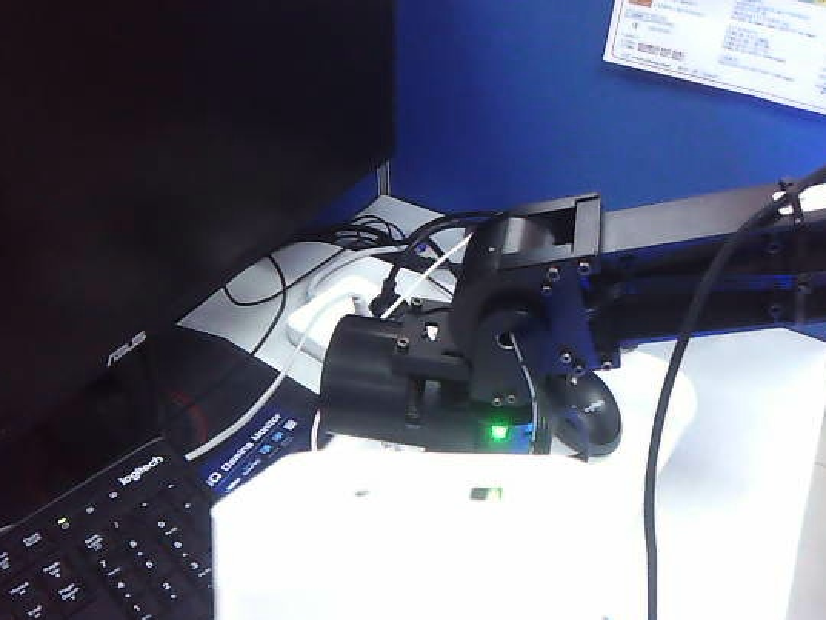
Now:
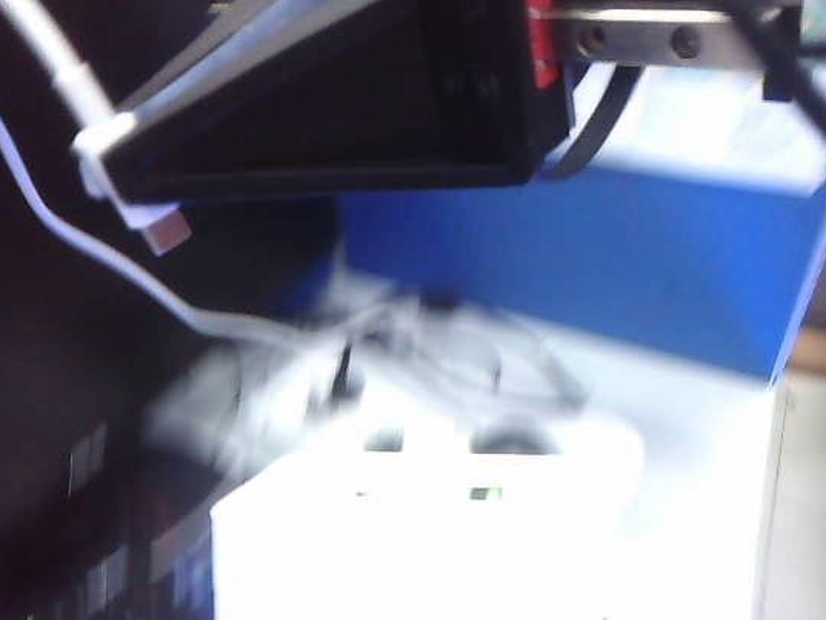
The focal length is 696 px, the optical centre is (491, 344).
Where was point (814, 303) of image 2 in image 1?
out of view
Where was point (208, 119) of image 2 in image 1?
moved
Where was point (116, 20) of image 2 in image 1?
out of view
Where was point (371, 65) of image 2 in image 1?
moved
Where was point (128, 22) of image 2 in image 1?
out of view
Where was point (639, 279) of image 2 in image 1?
hidden
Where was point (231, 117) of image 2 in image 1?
moved
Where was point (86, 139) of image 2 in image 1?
moved
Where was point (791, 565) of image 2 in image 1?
[814, 527]
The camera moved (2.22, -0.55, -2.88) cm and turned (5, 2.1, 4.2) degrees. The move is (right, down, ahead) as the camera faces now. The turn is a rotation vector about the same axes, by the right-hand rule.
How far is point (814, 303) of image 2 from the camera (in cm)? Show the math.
In image 1: out of view, so can't triangulate
Estimated depth: about 227.5 cm
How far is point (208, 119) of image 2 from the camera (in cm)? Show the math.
In image 1: it moved, so can't triangulate
Estimated depth: about 13.2 cm
